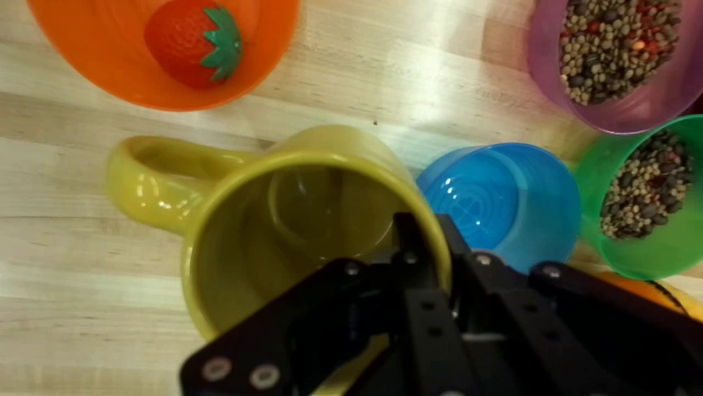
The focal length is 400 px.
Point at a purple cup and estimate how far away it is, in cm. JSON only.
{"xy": [642, 115], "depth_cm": 27.2}
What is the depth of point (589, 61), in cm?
26.8
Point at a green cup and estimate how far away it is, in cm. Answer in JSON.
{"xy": [659, 256], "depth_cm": 30.7}
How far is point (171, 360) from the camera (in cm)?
30.2
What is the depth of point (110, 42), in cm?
21.1
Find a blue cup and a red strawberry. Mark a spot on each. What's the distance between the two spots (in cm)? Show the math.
Blue cup: pixel (505, 212), depth ≈ 30.5 cm
Red strawberry: pixel (180, 43), depth ≈ 19.4 cm
Gap in the image plane ≈ 21.5 cm
Depth gap = 30.5 − 19.4 = 11.1 cm
Distance = √(gap in the image plane² + depth gap²) = √(21.5² + 11.1²) = 24.2 cm
